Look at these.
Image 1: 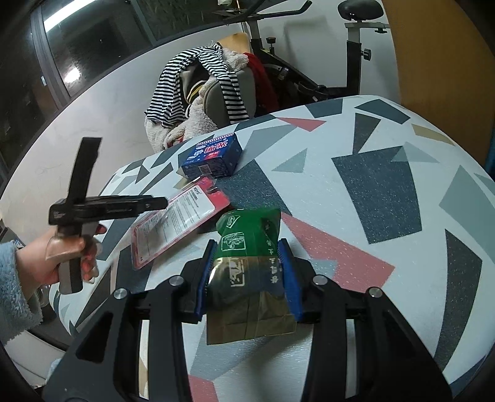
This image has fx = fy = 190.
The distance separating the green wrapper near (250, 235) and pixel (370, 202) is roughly 14 cm.
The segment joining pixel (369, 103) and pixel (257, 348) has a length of 49 cm.
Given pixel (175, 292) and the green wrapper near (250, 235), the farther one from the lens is the green wrapper near (250, 235).
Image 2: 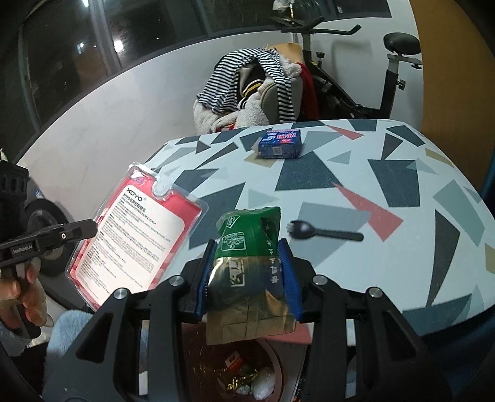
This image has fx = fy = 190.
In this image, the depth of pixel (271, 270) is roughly 10 cm.
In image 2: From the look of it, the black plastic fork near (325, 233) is 23 cm from the camera.
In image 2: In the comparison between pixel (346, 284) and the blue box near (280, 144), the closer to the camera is pixel (346, 284).
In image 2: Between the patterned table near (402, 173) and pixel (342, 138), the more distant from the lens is pixel (342, 138).
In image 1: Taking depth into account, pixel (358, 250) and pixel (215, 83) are 68 cm apart.
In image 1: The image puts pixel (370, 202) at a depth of 17 cm.
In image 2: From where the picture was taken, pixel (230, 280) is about 9 cm away.
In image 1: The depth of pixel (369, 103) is 33 cm.
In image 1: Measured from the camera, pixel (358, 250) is 14 cm away.
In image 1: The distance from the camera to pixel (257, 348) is 11 cm.
